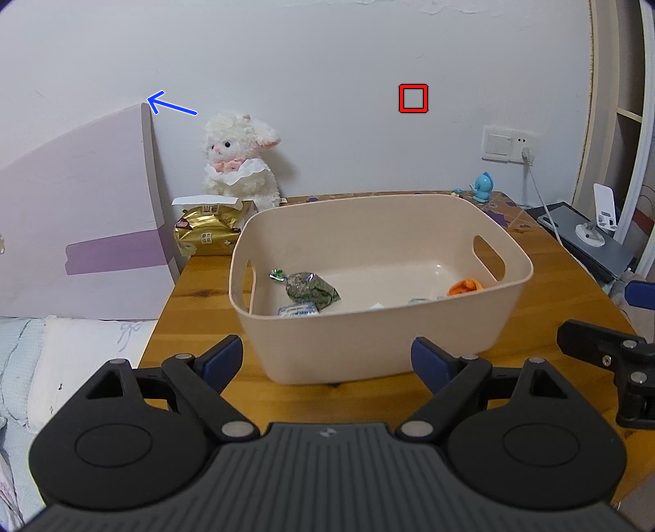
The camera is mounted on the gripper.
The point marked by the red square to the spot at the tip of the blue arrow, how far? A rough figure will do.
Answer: Roughly 60 cm
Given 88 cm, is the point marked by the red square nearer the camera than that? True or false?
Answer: True
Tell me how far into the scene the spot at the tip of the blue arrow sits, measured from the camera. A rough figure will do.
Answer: Roughly 53 cm
